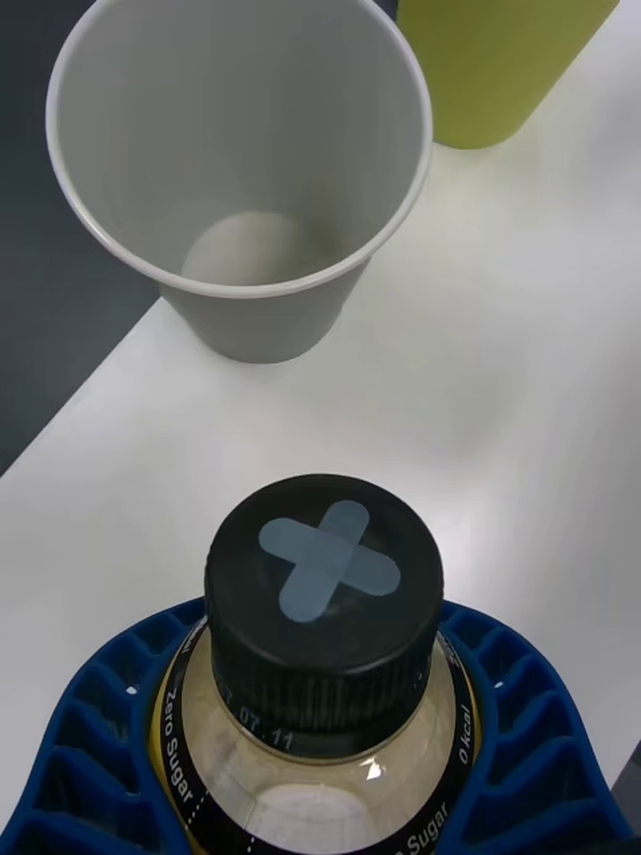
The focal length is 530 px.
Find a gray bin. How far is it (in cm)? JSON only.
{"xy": [246, 175], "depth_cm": 46.3}
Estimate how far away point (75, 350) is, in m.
0.483
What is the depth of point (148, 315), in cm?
49.0
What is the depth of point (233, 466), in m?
0.474
